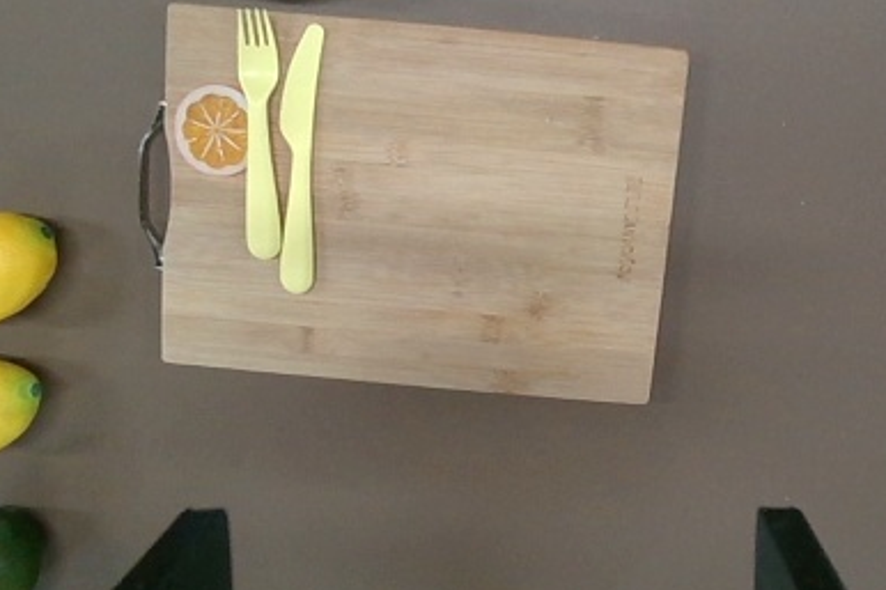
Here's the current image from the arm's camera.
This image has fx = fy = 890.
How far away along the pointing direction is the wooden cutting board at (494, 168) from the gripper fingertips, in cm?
41.3 cm
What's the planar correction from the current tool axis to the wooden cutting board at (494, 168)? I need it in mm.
Left by 27 mm and up by 41 mm
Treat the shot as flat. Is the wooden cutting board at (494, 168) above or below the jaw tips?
Above
